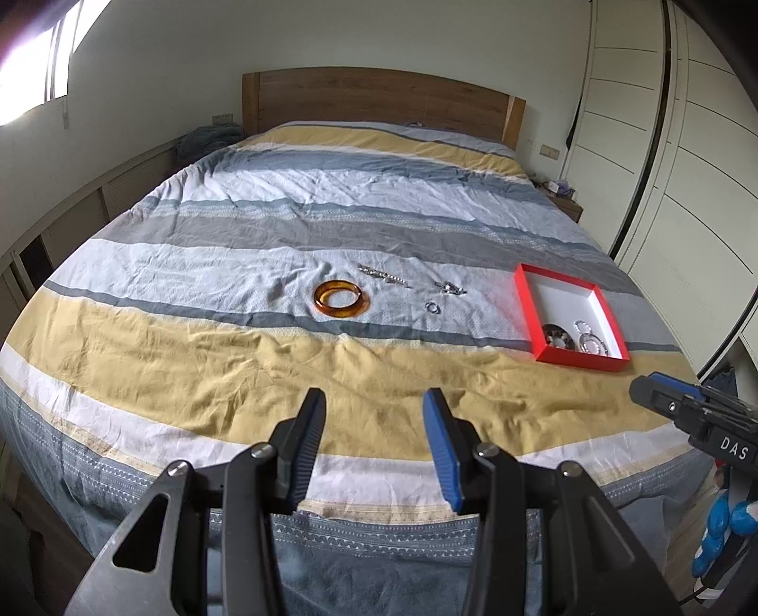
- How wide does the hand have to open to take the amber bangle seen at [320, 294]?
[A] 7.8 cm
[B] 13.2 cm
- [A] 7.8 cm
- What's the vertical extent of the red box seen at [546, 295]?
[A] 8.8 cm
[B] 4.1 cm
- [B] 4.1 cm
